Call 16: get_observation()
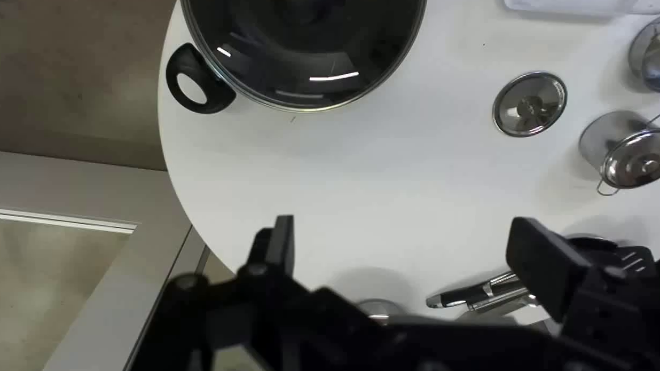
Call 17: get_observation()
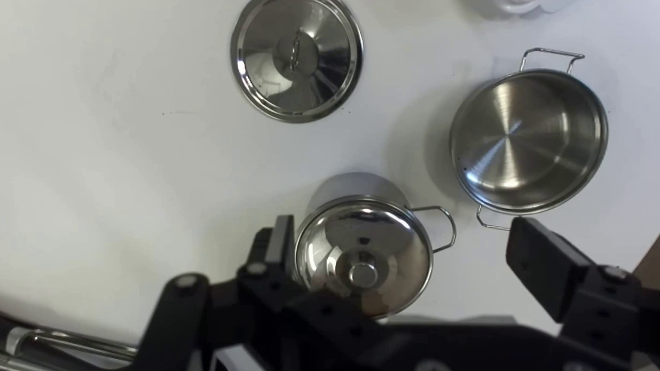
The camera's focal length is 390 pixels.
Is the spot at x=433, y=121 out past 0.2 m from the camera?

Yes

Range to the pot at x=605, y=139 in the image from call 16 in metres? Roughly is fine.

Roughly 0.56 m

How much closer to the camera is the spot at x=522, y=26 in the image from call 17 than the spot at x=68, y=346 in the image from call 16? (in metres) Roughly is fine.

0.62 m

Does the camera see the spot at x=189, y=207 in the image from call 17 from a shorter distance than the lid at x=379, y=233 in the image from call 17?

No

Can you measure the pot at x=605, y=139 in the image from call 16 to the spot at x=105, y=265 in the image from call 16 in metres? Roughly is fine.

Roughly 1.46 m

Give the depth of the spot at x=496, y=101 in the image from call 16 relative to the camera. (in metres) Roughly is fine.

Roughly 0.57 m

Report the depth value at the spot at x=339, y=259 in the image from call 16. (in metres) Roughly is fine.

Roughly 0.75 m

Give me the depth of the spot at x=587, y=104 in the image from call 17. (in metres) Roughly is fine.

Roughly 0.26 m

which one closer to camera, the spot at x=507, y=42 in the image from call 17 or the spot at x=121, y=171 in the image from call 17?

The spot at x=507, y=42 in the image from call 17

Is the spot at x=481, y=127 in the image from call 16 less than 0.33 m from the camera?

No

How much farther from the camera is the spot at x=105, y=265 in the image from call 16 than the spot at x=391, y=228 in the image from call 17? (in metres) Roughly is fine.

1.10 m

